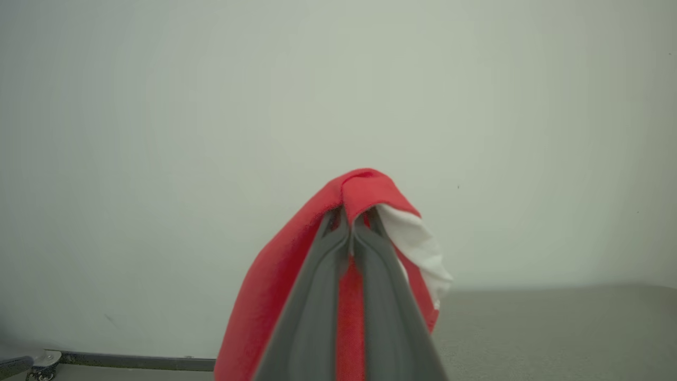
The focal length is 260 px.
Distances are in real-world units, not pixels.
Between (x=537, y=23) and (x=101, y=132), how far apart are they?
0.81 m

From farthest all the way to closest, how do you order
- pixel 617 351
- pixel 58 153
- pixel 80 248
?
pixel 80 248
pixel 58 153
pixel 617 351

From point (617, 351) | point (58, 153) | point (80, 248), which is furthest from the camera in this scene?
point (80, 248)

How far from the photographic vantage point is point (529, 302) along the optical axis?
540 mm

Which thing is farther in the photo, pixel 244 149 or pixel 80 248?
pixel 80 248

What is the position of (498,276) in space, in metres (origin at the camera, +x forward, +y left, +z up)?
(0.578, -0.358, -0.195)

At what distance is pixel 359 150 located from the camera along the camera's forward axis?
0.50 metres

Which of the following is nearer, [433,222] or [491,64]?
[491,64]

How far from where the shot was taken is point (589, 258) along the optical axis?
0.56 m

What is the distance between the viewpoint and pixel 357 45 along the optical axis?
0.44 m

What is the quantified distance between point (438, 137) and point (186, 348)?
2.647 feet

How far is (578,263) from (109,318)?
1131 millimetres

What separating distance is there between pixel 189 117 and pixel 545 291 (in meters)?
0.84

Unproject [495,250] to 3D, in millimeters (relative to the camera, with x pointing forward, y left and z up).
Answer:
(555, -337, -130)

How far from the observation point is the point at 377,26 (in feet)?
1.39

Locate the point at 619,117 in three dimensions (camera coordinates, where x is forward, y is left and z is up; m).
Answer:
(0.459, -0.520, 0.134)

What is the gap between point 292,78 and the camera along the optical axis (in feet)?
1.50

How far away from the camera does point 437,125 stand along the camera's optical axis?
1.558 feet

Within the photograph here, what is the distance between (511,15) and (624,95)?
10.52 inches

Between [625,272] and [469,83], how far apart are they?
0.58 m

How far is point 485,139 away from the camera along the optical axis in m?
0.48

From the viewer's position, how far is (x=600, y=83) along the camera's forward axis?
0.45 metres

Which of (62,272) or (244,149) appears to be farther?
(62,272)
